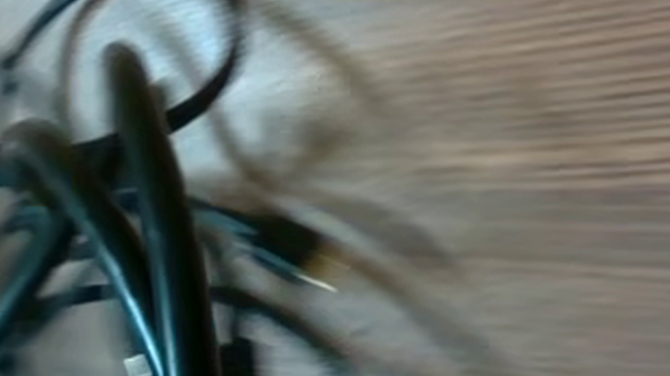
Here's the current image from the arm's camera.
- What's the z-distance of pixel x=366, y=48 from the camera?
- Roughly 20.8cm from the viewpoint.
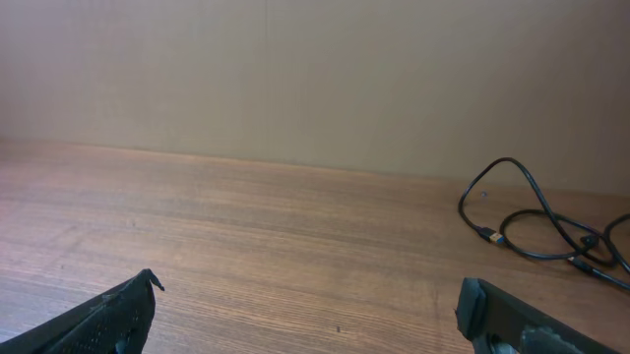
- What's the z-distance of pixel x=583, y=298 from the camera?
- Roughly 33.9cm from the viewpoint.
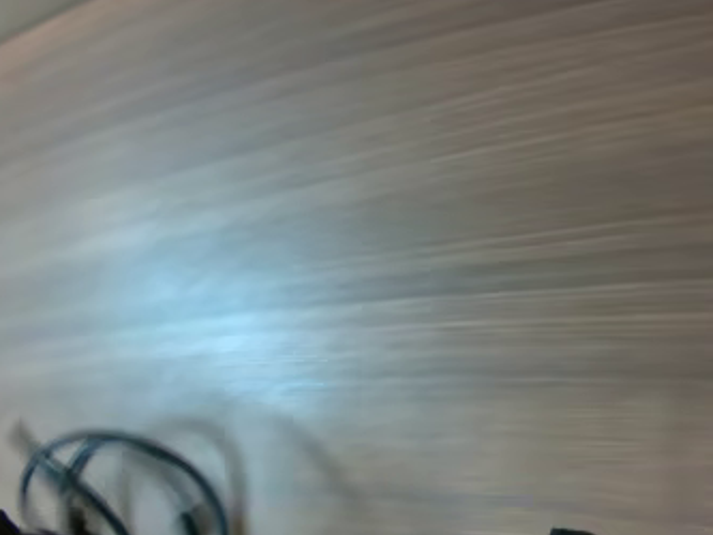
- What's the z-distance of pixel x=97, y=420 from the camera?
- Roughly 44.0cm from the viewpoint.
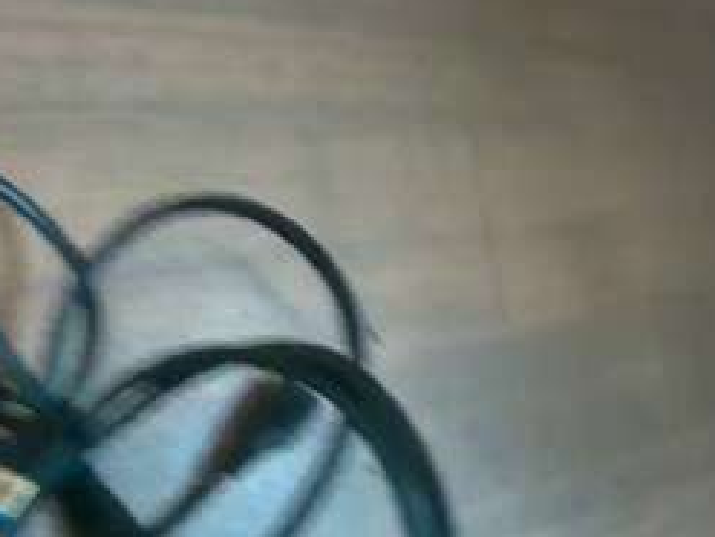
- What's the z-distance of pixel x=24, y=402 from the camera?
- Roughly 28.3cm from the viewpoint.
